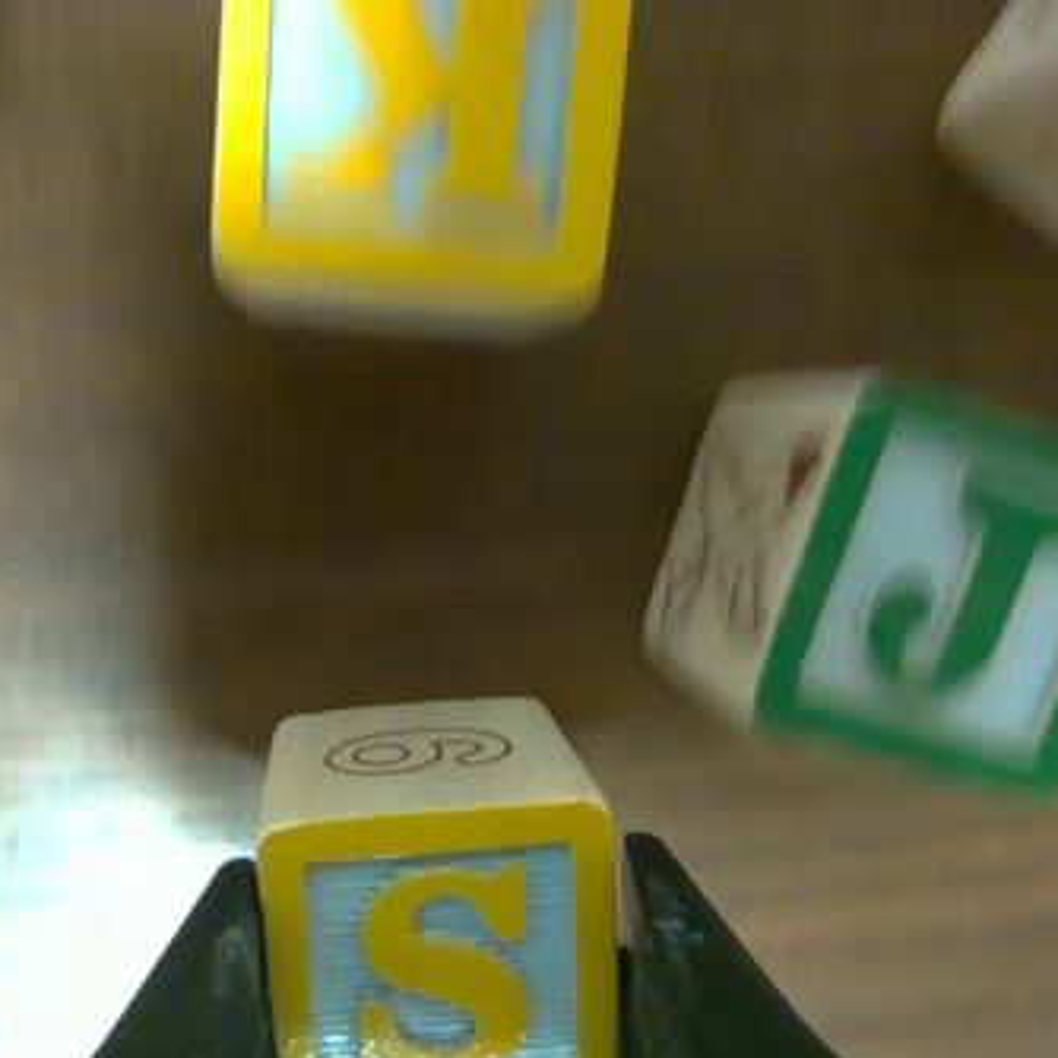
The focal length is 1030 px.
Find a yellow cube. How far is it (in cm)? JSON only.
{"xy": [419, 112], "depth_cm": 7.6}
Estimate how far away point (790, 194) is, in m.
0.109
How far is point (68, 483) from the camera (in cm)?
10.8
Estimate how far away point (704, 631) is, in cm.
9.7
